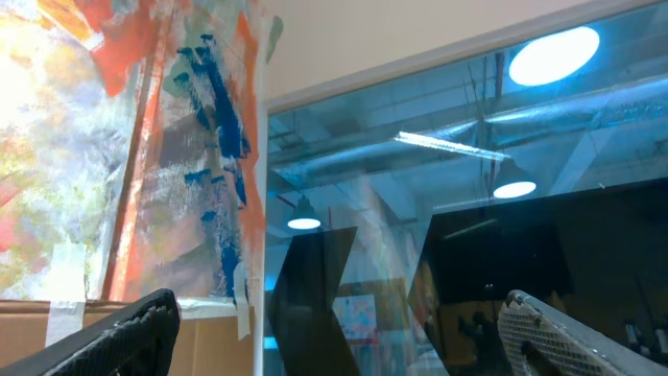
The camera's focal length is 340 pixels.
Question: quick q: point (80, 194) farther from cam than point (162, 16)?
Answer: No

Question: What is the distance between point (80, 194) and point (93, 66), measured point to point? [centimetres] A rough figure will do.
Answer: 26 cm

Question: How do point (32, 59) and point (495, 218) compare, which is closer to the camera?
Answer: Point (32, 59)

Question: How much distance separates the camera from point (205, 298)? [centimetres] A rough figure will do.
Answer: 79 cm

Question: Find the distance between point (93, 66) and the camera. [centimetres] A rough figure will do.
Answer: 64 cm

Question: Report the depth value at point (182, 255). [centimetres] A rough figure will do.
Answer: 75 cm

